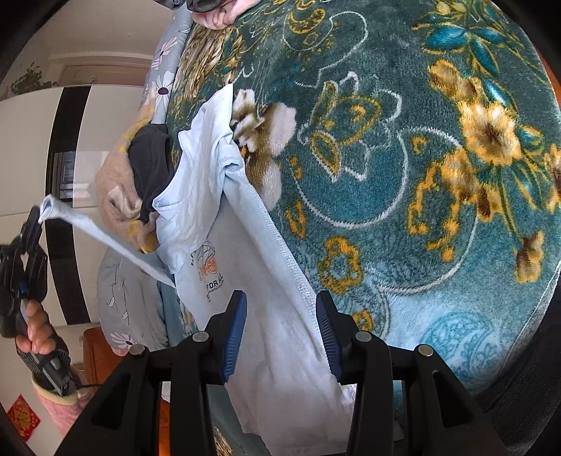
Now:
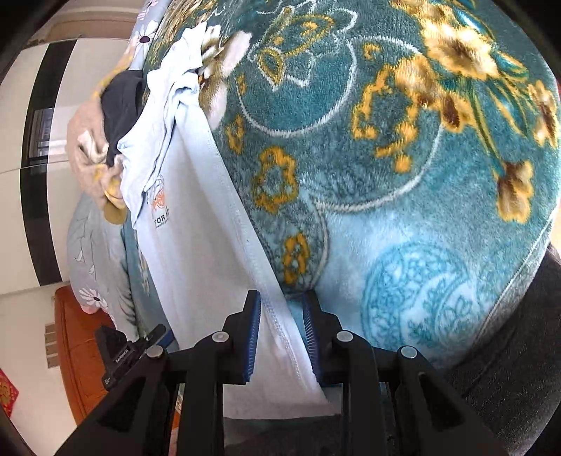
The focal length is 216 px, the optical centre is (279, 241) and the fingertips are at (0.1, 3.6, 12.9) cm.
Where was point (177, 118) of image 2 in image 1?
[228, 194]
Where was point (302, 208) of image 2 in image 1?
[367, 291]
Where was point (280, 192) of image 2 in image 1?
[346, 277]
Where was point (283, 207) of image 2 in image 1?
[349, 289]
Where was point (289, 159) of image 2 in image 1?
[353, 249]
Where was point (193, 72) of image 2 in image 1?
[233, 141]
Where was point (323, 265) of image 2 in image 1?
[385, 334]
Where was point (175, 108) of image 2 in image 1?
[222, 182]
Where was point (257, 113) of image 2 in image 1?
[318, 202]
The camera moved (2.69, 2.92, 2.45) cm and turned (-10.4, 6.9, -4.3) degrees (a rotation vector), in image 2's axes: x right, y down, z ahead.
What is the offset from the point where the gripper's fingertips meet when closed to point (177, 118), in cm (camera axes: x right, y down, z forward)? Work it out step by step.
In image 1: (228, 194)
Lens distortion: too large to triangulate
Estimated depth ≈ 16.6 cm
Right of the camera ≈ -9.9 cm
Down from the camera ≈ -11.8 cm
From the fingertips = (right, down, depth) − fingertips = (-9.9, -11.8, 16.6) − (0.1, 3.6, 12.9) = (-10.0, -15.4, 3.7) cm
Between the fingers? no
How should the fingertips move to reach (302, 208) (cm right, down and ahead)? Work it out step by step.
In image 1: (367, 291)
Lens distortion: too large to triangulate
Estimated depth ≈ 11.5 cm
Right of the camera = (x − centre x) × depth / focal length = (302 − 279) × 11.5 / 216 = 1.2 cm
Down from the camera = (y − centre y) × depth / focal length = (208 − 241) × 11.5 / 216 = -1.8 cm
From the fingertips = (right, down, depth) − fingertips = (1.2, -1.8, 11.5) − (0.1, 3.6, 12.9) = (1.1, -5.4, -1.4) cm
Between the fingers? no
